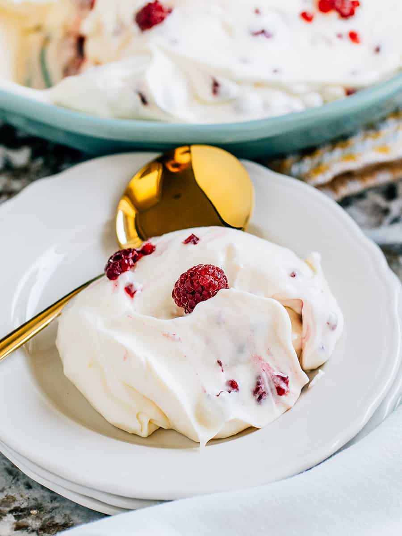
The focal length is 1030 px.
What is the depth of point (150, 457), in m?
0.346
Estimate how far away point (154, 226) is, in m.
0.436
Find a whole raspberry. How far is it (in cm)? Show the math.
Position in the image: (198, 286)
Edge pixels: (174, 300), (223, 270)
Size in the image = √((223 − 174)² + (300 − 270)²) = 57 px
True size ≈ 2.0 cm
Depth = focal length × true size / size in the image = 1030 × 2.0 / 57 = 36.1 cm
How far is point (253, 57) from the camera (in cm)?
47.2
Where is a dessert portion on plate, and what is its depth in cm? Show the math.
Position in the image: (200, 334)
Edge pixels: (62, 357), (339, 310)
Size in the image = √((339 − 62)² + (357 − 310)²) = 281 px
True size ≈ 9.9 cm
Depth = focal length × true size / size in the image = 1030 × 9.9 / 281 = 36.3 cm
